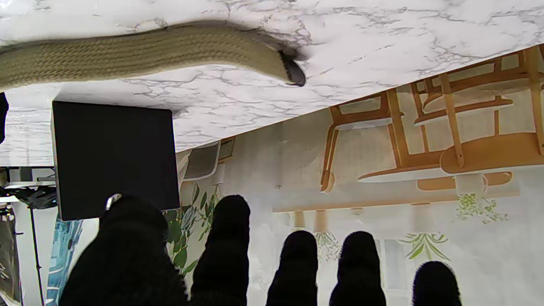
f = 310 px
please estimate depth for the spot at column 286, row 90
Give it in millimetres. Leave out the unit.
428
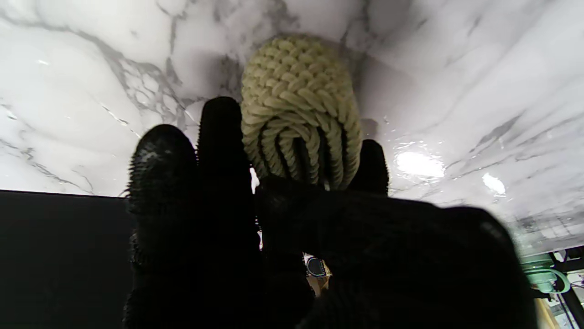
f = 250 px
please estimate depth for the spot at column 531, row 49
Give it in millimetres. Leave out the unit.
97
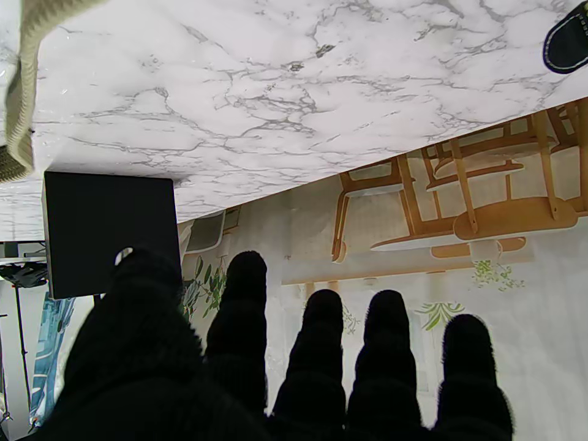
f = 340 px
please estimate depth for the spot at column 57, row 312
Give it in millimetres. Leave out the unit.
2674
